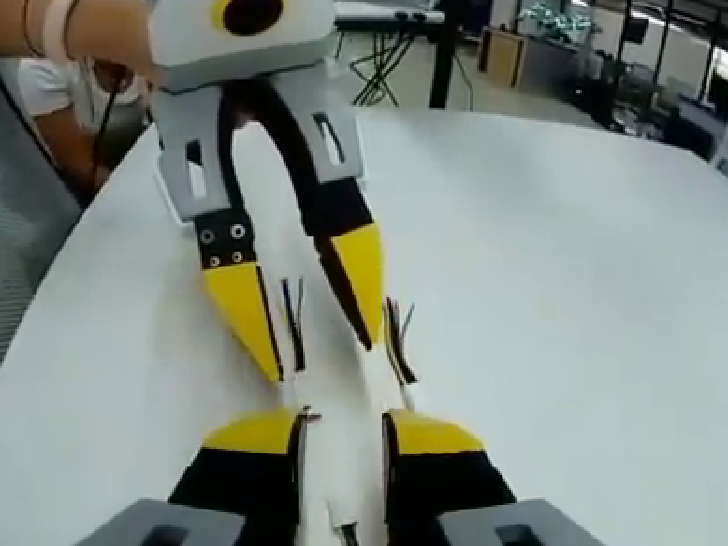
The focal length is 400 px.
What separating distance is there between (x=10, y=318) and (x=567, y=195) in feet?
1.723

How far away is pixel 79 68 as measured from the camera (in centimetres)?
47.8

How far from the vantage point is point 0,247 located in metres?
0.193

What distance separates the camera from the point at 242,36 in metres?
0.122

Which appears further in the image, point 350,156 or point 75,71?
point 75,71

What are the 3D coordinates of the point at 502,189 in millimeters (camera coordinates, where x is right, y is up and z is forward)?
(142, 83, 379)

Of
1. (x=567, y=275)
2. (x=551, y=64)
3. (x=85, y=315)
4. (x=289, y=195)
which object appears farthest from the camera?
(x=551, y=64)

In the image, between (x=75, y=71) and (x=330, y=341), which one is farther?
(x=75, y=71)

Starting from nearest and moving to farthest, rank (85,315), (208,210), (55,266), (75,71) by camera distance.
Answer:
1. (208,210)
2. (85,315)
3. (55,266)
4. (75,71)

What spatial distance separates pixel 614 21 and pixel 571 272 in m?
6.074

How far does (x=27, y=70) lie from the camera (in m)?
0.422

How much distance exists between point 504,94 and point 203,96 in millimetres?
4663

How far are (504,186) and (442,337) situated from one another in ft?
0.761

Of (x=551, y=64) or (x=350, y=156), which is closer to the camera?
(x=350, y=156)

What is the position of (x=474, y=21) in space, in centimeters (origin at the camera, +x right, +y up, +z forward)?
(169.8, 364.3, 476.8)

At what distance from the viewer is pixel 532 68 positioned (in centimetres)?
412.8

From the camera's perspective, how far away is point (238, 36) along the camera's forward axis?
121 millimetres

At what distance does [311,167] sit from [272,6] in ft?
0.227

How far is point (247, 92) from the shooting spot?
0.161 meters

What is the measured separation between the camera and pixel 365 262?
16.0 centimetres

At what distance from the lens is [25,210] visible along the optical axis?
0.220m

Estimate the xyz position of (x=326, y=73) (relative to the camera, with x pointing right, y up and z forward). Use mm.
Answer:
(-16, 91, 164)

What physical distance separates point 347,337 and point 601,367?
160 millimetres
